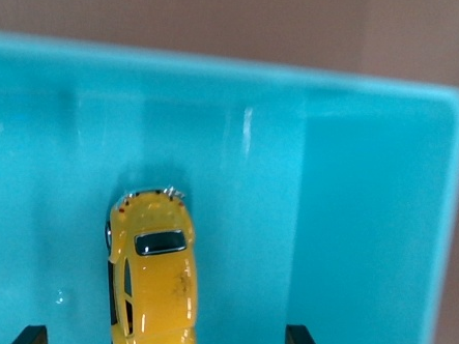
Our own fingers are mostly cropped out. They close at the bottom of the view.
Alignment to the car at (153, 295), two components please: lateral and vertical. (in millimetres)

left by 8 mm; up by 5 mm

What's the distance from my viewpoint to the car at (153, 295) in millimetres?

193 mm

